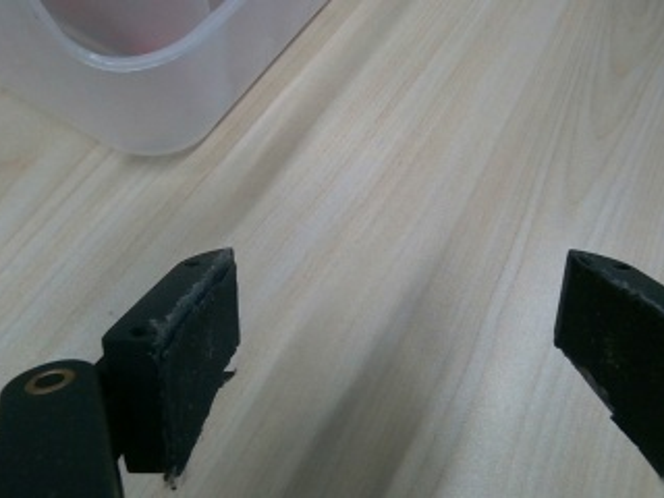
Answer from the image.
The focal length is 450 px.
How far does the surface at (84,57) lie from the point of view of this shot? (in millimetres)
Roughly 105 mm
How far does the surface at (629,451) lie from the point of view of this shot? (in millimetres)
Roughly 135 mm
How far does the surface at (582,225) lie from the point of view of this shot? (in millimetres)
Roughly 167 mm
How far does the surface at (559,117) lie from the point of view of this shot? (in millimetres)
Roughly 188 mm
